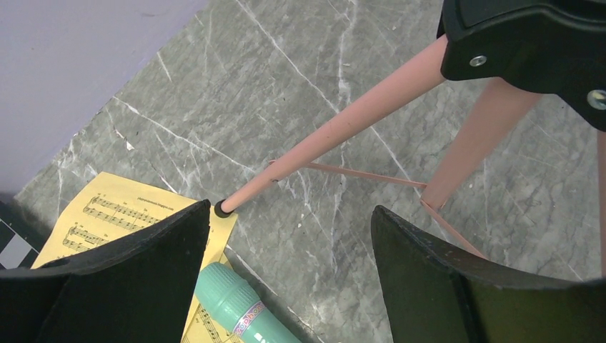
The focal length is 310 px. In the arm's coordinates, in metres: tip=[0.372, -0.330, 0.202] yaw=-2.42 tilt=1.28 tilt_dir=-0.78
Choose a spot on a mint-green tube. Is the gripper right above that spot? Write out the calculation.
Mint-green tube: pixel (228, 298)
Going straight down, the gripper lands at: (332, 257)
Error right in the picture ≈ -0.092 m
Error up in the picture ≈ -0.041 m
Picture right, in the arm's axes = (cos(yaw), sin(yaw)) = (cos(-2.42), sin(-2.42)) = (-0.751, -0.661)
Picture up, in the arm's axes = (-sin(yaw), cos(yaw)) = (0.661, -0.751)
Move = error right · picture right + error up · picture up = -0.092 · (-0.751, -0.661) + (-0.041) · (0.661, -0.751) = (0.042, 0.092) m
Target = tip + move = (0.372, -0.330) + (0.042, 0.092) = (0.414, -0.238) m
Distance to move = √(0.042² + 0.092²) = 0.101 m
Lined up (within 0.02 m)? 0.101 ≥ 0.02, so no
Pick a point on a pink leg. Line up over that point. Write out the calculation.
Pink leg: pixel (417, 76)
Going straight down, the gripper lands at: (332, 257)
Error right in the picture ≈ 0.058 m
Error up in the picture ≈ 0.034 m
Picture right, in the arm's axes = (cos(yaw), sin(yaw)) = (cos(-2.42), sin(-2.42)) = (-0.751, -0.661)
Picture up, in the arm's axes = (-sin(yaw), cos(yaw)) = (0.661, -0.751)
Move = error right · picture right + error up · picture up = 0.058 · (-0.751, -0.661) + 0.034 · (0.661, -0.751) = (-0.021, -0.064) m
Target = tip + move = (0.372, -0.330) + (-0.021, -0.064) = (0.351, -0.394) m
Distance to move = √((-0.021)² + (-0.064)²) = 0.067 m
Lined up before the move (within 0.02 m)? 0.067 ≥ 0.02, so no
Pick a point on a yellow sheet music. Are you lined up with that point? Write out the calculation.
Yellow sheet music: pixel (118, 205)
Going straight down, the gripper lands at: (332, 257)
Error right in the picture ≈ -0.256 m
Error up in the picture ≈ 0.062 m
Picture right, in the arm's axes = (cos(yaw), sin(yaw)) = (cos(-2.42), sin(-2.42)) = (-0.751, -0.661)
Picture up, in the arm's axes = (-sin(yaw), cos(yaw)) = (0.661, -0.751)
Move = error right · picture right + error up · picture up = -0.256 · (-0.751, -0.661) + 0.062 · (0.661, -0.751) = (0.233, 0.123) m
Target = tip + move = (0.372, -0.330) + (0.233, 0.123) = (0.605, -0.207) m
Distance to move = √(0.233² + 0.123²) = 0.263 m
Lined up (within 0.02 m)? 0.263 ≥ 0.02, so no
